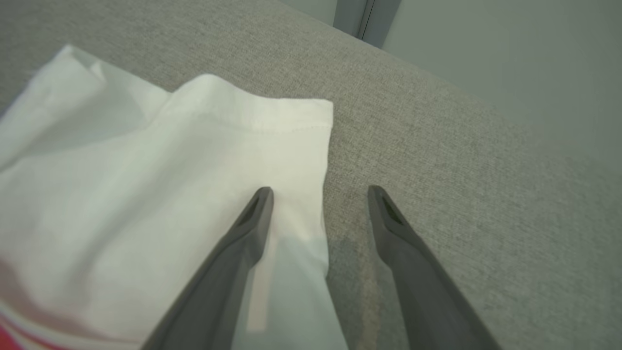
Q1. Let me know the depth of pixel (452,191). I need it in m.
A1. I'd say 0.112 m.

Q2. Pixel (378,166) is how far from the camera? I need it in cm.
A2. About 11.0 cm.

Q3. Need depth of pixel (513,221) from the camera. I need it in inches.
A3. 4.4 in or so.

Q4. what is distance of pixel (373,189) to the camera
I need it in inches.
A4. Looks like 3.8 in.

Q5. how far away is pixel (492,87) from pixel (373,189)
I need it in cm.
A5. I get 45.9 cm.

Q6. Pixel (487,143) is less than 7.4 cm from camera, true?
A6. no

